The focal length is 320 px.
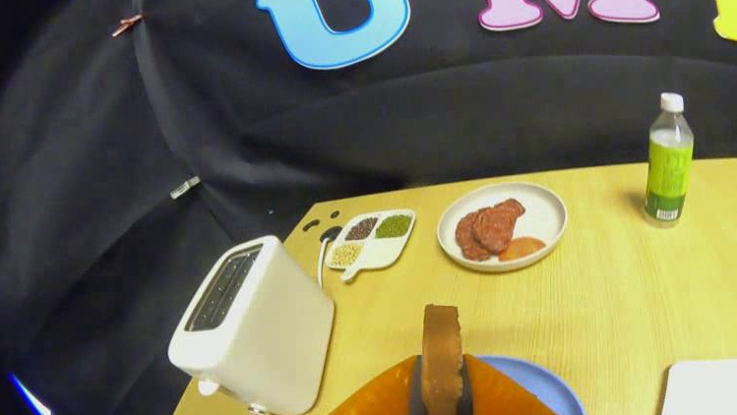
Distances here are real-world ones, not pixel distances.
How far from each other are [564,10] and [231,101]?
77.3 centimetres

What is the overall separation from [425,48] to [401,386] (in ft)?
1.951

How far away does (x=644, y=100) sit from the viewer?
1.326 ft

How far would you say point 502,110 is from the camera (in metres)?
0.544

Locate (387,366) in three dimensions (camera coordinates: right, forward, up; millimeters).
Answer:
(13, 335, -211)

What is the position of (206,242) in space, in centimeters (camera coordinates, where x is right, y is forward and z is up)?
(-49.5, 87.8, -10.4)

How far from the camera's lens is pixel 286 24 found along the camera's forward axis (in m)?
0.573

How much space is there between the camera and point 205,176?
882 millimetres

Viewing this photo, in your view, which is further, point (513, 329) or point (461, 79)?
point (461, 79)

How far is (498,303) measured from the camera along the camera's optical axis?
0.353m

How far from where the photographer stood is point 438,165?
673 millimetres

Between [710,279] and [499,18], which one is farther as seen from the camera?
[499,18]

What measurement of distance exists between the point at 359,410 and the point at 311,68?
69.2 cm

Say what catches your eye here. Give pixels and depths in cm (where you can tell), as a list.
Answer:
- bread slice (444, 354): 10.7 cm
- blue plate (541, 389)

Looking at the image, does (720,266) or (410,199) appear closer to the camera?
(720,266)

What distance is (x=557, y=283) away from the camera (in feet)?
1.105

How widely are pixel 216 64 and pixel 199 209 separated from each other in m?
0.470

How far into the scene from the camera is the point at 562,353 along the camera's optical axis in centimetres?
25.6
